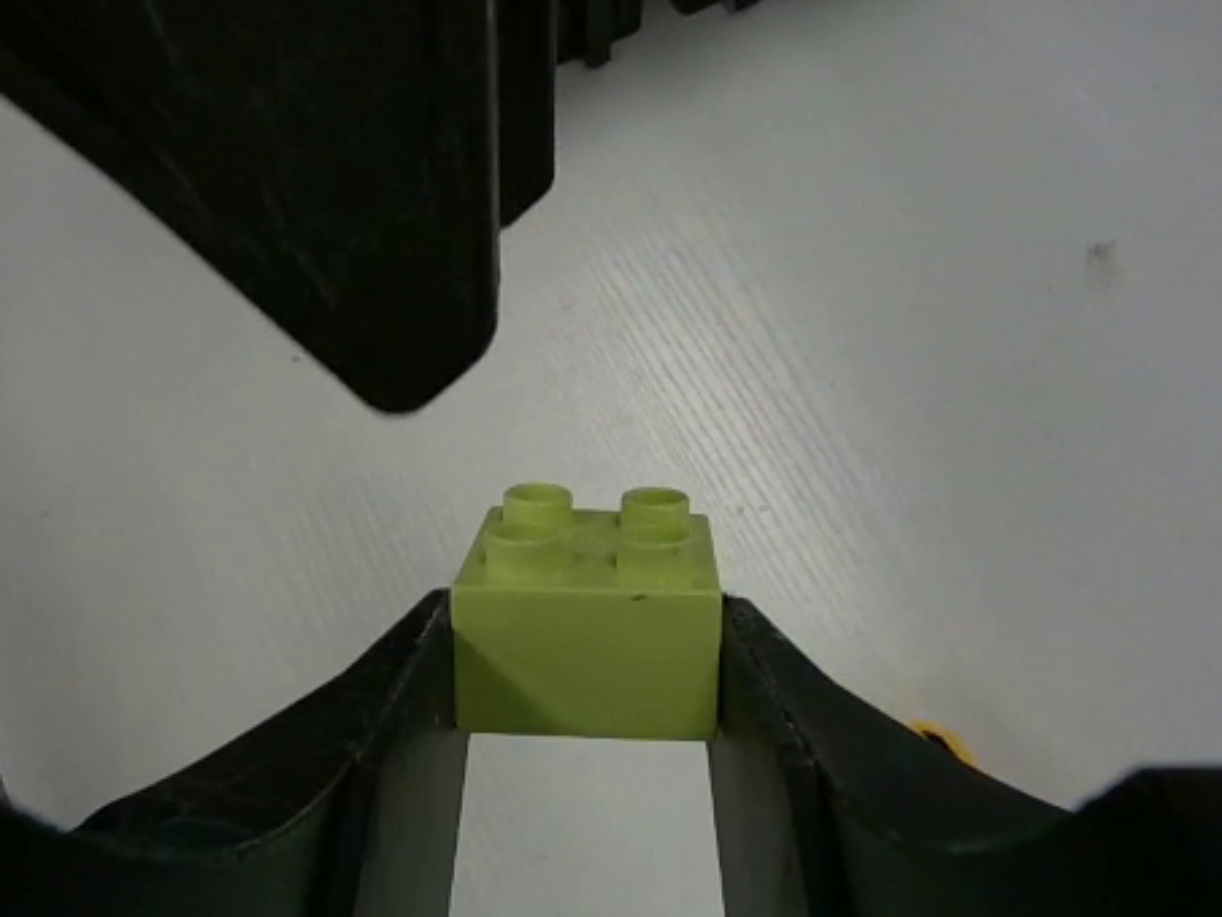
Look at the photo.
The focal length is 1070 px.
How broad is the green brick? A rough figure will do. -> The estimated width of the green brick is 31mm.
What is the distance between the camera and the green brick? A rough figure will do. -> In this image, the depth of the green brick is roughly 125mm.
